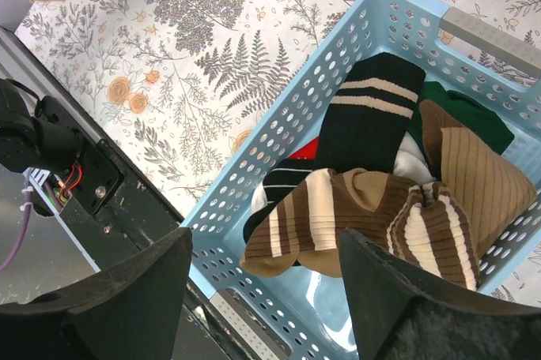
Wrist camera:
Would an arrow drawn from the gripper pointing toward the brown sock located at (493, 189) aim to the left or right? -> right
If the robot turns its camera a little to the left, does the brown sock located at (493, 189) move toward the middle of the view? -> no
